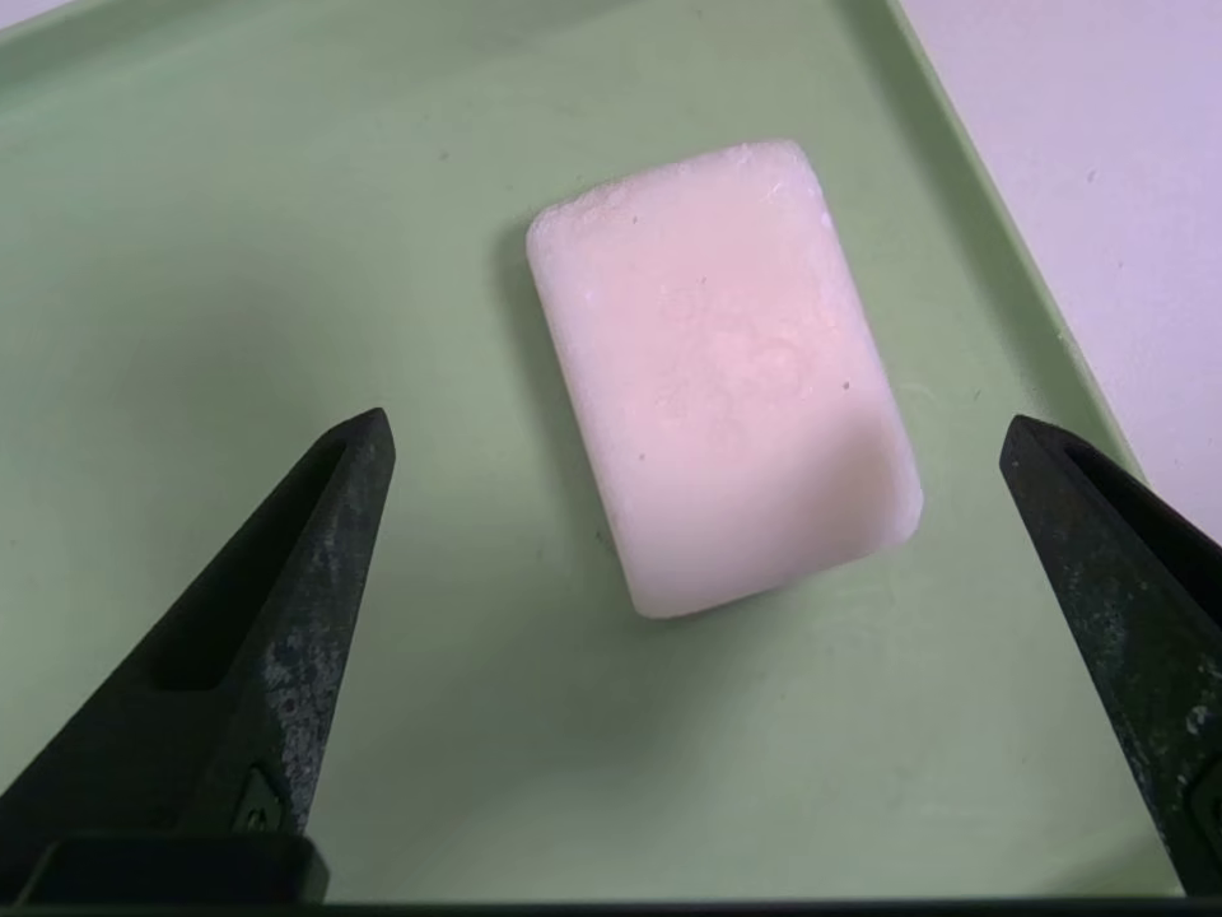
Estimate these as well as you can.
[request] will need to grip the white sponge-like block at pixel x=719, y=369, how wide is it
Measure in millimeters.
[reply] roughly 58 mm
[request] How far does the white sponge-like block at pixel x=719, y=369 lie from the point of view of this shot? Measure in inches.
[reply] Depth: 6.0 in.
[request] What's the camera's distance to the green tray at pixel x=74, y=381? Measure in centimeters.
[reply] 17.8 cm or so.
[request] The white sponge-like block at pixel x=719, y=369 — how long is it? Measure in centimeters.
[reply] close to 8.2 cm
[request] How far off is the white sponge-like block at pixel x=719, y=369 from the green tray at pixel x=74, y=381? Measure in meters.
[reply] I get 0.140 m.
